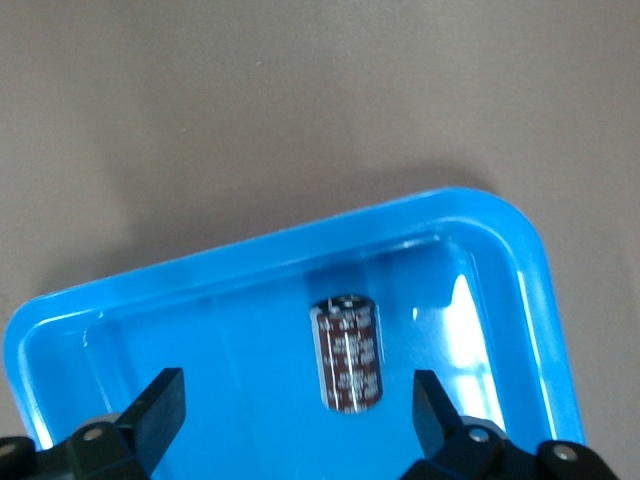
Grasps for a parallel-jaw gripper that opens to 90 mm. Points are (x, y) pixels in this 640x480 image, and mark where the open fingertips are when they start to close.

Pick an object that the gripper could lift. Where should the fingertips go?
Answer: [[299, 346], [403, 341]]

